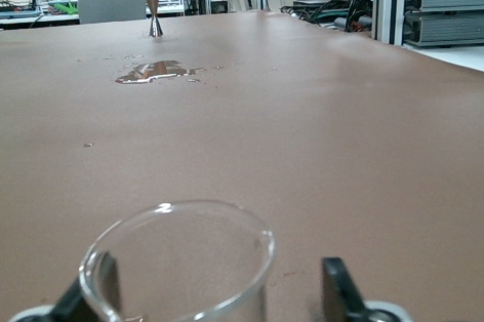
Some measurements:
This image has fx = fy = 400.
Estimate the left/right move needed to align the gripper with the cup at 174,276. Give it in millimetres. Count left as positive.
+21
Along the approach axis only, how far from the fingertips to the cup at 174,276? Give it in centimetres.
1.4
